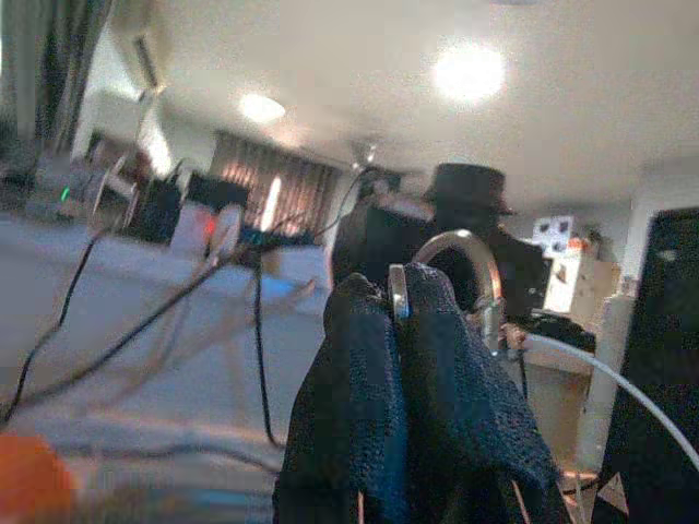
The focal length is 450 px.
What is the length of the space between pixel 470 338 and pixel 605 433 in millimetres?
639

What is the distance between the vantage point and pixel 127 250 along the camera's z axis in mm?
473

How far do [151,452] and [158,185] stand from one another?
12.68 inches

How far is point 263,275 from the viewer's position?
1.723ft

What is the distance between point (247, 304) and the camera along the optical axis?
521mm

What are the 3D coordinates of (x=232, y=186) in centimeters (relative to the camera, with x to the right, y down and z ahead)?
(-15.8, -10.2, 57.6)

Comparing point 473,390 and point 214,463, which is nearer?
point 473,390

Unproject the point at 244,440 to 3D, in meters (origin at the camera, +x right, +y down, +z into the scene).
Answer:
(-0.131, 0.215, 0.531)

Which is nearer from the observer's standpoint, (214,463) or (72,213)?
(72,213)

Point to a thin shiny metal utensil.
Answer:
[487,262]

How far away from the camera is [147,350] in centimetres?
48.7

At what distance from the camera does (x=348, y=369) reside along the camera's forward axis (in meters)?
0.064

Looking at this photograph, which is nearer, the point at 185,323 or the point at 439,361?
the point at 439,361

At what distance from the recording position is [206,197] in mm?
568

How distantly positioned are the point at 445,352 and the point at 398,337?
13 mm

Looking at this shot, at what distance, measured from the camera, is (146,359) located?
1.603 feet

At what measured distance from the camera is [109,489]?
1.391 ft
